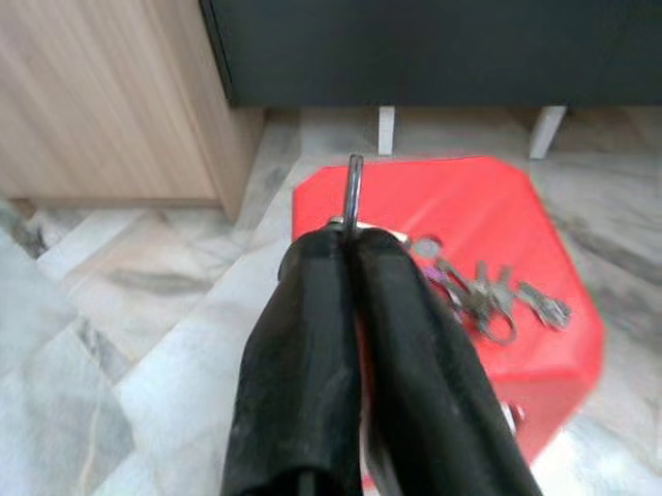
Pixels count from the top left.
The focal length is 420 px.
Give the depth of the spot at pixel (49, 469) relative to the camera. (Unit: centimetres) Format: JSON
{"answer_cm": 71.8}
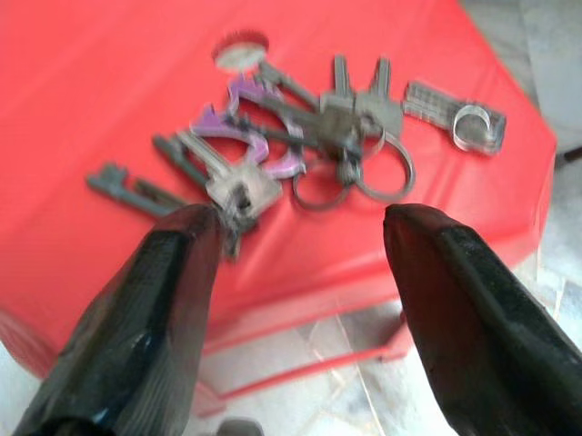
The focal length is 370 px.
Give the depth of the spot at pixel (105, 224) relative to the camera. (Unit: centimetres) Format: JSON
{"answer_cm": 13.8}
